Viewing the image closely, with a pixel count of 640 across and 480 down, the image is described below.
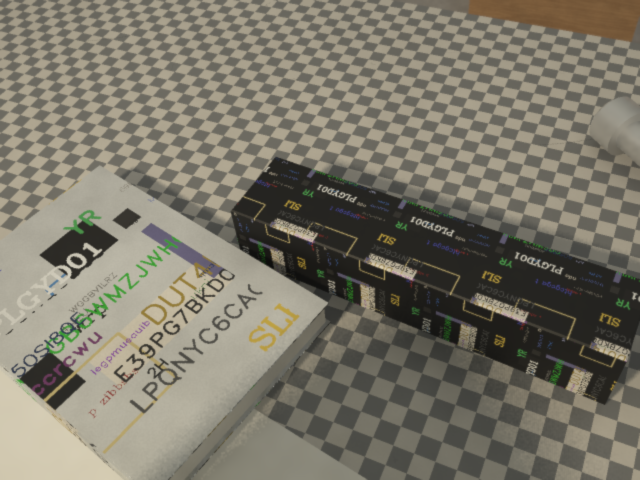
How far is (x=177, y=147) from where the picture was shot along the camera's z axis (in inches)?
18.20

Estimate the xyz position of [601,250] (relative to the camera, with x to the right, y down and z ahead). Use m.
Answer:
(0.154, 0.006, 0.382)

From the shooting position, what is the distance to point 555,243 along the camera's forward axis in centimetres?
38.8

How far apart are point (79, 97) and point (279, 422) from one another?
0.983 feet

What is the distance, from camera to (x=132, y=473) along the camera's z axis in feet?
0.983

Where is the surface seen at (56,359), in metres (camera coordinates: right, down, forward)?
(-0.128, 0.058, 0.340)

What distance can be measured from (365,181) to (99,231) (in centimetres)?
15.9

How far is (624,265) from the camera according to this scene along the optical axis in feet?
1.230

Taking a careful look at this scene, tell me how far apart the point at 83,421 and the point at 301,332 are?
107 millimetres

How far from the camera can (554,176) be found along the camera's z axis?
1.380 ft

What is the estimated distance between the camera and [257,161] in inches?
17.63

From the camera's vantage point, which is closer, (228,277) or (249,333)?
(249,333)

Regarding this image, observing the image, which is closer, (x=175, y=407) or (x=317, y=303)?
(x=175, y=407)

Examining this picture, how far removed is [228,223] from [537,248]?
0.583ft

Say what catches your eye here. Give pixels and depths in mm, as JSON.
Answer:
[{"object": "box", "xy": [444, 276], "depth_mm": 328}]

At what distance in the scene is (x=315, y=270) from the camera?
14.43 inches

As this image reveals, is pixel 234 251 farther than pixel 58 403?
Yes

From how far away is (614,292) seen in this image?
1.036ft
